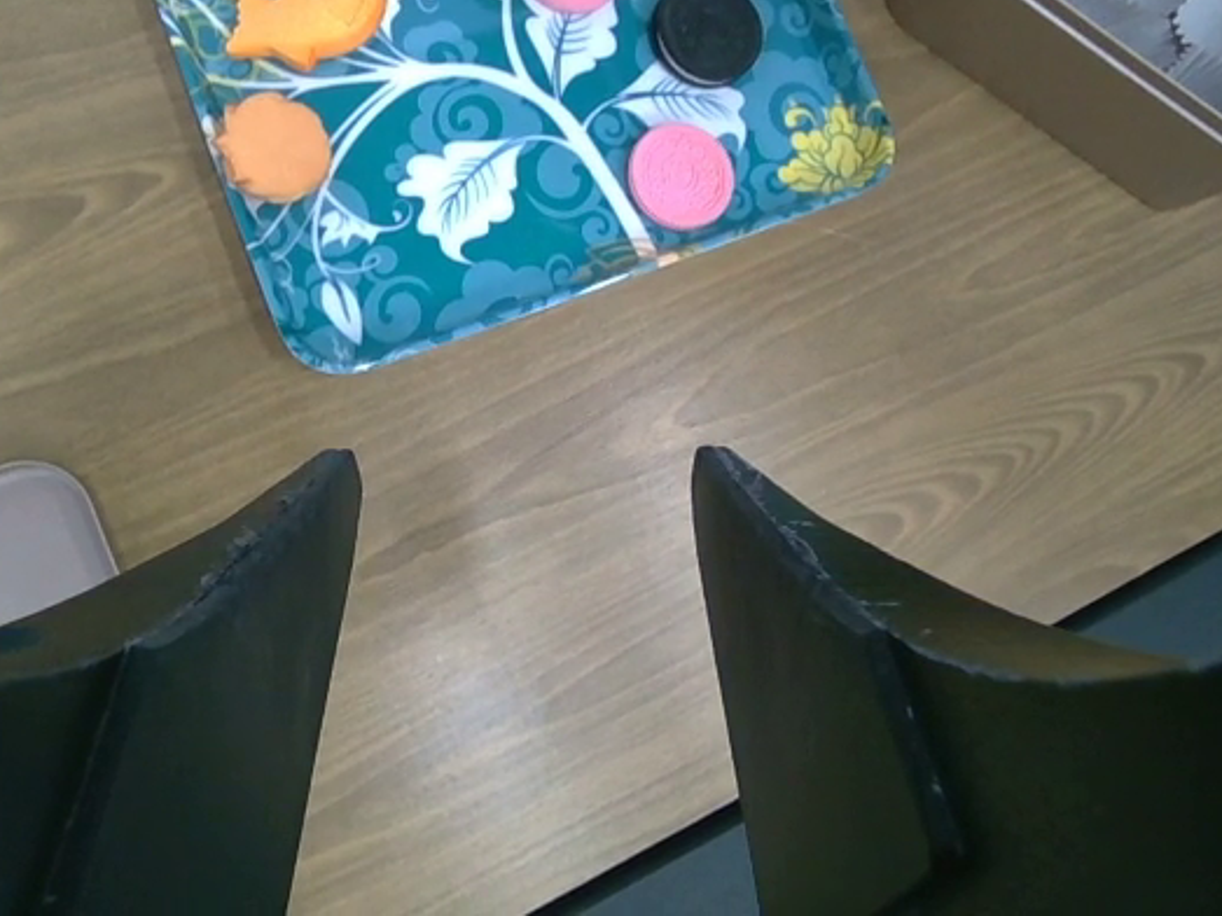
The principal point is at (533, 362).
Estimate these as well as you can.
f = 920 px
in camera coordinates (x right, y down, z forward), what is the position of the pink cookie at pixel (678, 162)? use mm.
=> (58, -81, 367)
